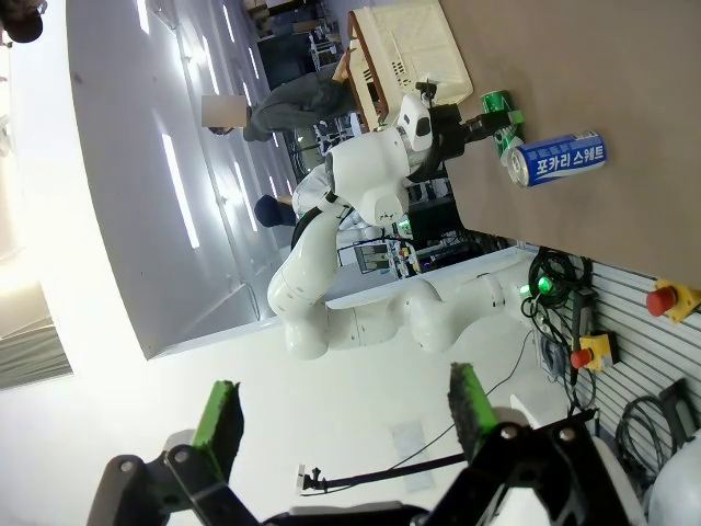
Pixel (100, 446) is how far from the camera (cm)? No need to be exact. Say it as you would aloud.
Two hundred thirteen centimetres

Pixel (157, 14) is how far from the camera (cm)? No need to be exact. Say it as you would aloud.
Three hundred thirty centimetres

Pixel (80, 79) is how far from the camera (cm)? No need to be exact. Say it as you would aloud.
One hundred ninety-eight centimetres

